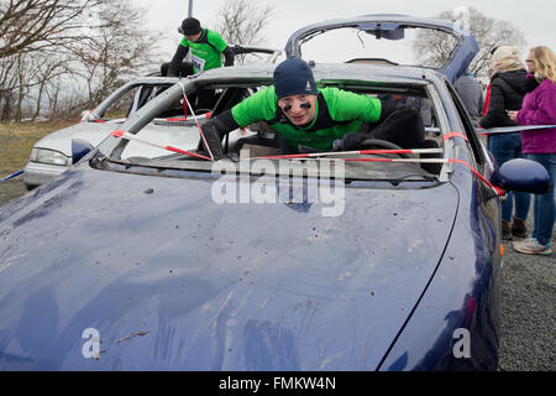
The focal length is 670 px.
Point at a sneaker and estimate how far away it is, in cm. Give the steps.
Pixel: (533, 248)
Opposite edges: (513, 244), (551, 250)
Apparent span = sqrt((551 - 513)**2 + (250 - 244)**2) = 38 px
True span ~ 25.8 cm
Distance = focal length * true span / apparent span = 670 * 25.8 / 38 = 454.9 cm
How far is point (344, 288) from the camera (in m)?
2.111
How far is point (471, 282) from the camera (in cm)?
219.0
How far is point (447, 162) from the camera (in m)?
2.718
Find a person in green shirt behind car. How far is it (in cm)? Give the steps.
Pixel: (304, 113)
Opposite edges: (203, 125), (415, 113)
Apparent span = sqrt((415 - 203)**2 + (125 - 113)**2) = 212 px
True span ~ 105.8 cm
Distance = focal length * true span / apparent span = 670 * 105.8 / 212 = 334.4 cm
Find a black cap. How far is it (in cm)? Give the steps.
Pixel: (294, 78)
Opposite edges: (274, 77), (314, 81)
Apparent span = sqrt((314 - 274)**2 + (81 - 77)**2) = 40 px
True span ~ 18.2 cm
Distance = focal length * true span / apparent span = 670 * 18.2 / 40 = 304.9 cm
